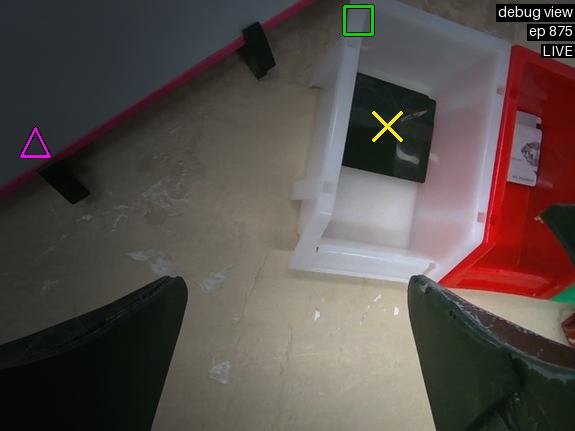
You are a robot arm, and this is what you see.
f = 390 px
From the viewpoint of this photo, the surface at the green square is 0.23m away.
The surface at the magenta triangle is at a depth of 0.23m.
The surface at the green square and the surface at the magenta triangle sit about 0.20m from each other.
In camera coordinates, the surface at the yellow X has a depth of 0.31m.
